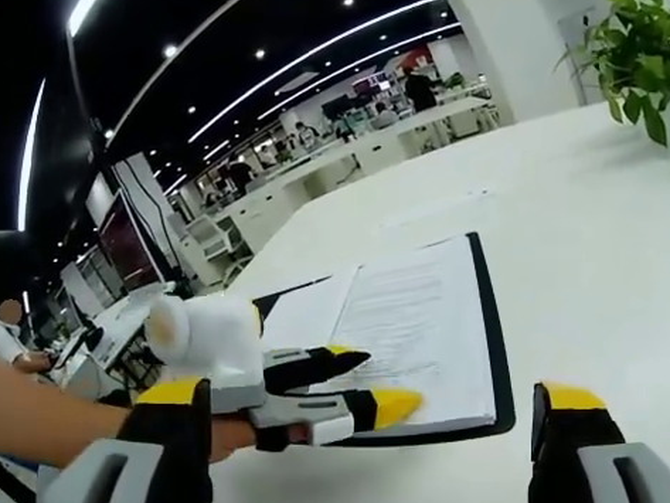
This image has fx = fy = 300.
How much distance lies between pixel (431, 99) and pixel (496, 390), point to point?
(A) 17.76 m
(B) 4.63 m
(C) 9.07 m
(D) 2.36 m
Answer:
(B)
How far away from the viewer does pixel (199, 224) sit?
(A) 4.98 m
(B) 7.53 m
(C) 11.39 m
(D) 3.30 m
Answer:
(D)
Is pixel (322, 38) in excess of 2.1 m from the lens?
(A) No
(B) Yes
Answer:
(B)
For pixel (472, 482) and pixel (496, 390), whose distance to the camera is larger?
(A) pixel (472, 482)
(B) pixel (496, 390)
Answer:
(B)
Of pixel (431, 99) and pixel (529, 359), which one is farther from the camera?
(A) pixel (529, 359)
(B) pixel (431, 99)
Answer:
(B)
